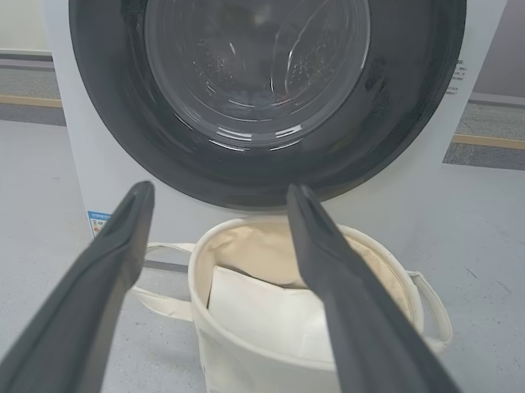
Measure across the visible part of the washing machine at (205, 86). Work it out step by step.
Actual size ≈ 59.9 cm
Edge pixels: (59, 86), (472, 86)
Apparent size = 472 − 59 = 413 px
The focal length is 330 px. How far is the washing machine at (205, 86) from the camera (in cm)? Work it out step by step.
Distance from the camera = focal length × actual size ÷ apparent size = 330 × 59.9 ÷ 413 = 47.9 cm
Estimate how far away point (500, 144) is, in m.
1.107
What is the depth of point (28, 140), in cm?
126.4
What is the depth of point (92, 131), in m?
0.559
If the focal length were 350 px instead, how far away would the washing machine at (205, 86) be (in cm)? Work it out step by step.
Distance from the camera = focal length × actual size ÷ apparent size = 350 × 59.9 ÷ 413 = 50.8 cm
